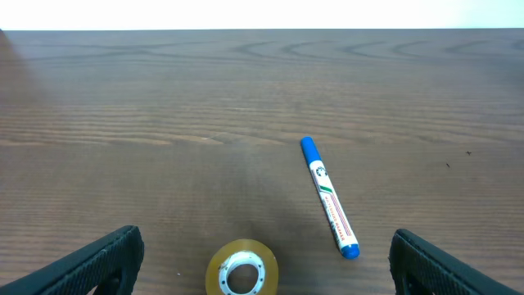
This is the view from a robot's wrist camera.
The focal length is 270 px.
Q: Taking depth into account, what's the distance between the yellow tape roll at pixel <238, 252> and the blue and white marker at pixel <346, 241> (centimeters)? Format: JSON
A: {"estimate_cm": 9.1}
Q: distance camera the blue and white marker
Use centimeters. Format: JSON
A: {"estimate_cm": 22.4}
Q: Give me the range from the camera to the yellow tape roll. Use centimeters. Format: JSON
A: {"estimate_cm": 21.5}
